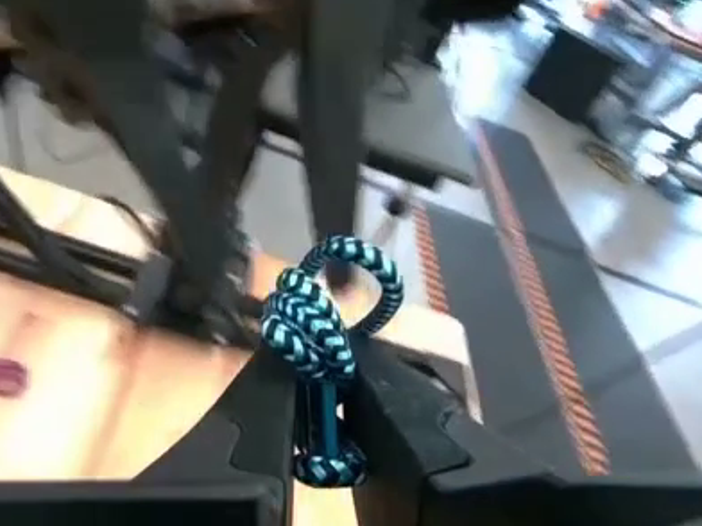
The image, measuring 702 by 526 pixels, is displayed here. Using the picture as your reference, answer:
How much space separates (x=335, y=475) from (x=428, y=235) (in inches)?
111.52

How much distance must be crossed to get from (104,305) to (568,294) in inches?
107.80

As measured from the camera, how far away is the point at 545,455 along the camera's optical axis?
6.949 feet

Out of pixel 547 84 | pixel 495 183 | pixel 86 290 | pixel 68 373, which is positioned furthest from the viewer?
pixel 547 84

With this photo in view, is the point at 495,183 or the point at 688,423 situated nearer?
the point at 688,423

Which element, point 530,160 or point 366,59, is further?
point 530,160

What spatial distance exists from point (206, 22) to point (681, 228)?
4805mm

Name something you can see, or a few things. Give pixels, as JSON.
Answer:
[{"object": "teal USB-C cable", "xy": [321, 335]}]

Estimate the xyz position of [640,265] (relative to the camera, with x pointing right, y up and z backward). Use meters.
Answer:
(1.646, -0.014, -3.641)

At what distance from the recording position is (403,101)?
3.663 ft

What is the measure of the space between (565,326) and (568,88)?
3028mm

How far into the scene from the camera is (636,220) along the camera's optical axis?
163.57 inches

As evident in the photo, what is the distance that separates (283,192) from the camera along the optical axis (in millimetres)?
2564

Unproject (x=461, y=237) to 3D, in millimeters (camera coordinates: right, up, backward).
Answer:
(531, 130, -3013)

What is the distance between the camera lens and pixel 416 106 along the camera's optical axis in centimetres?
111.8

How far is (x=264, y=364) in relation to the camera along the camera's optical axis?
0.09 metres

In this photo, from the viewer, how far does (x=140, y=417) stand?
571 mm

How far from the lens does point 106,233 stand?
2.403 ft
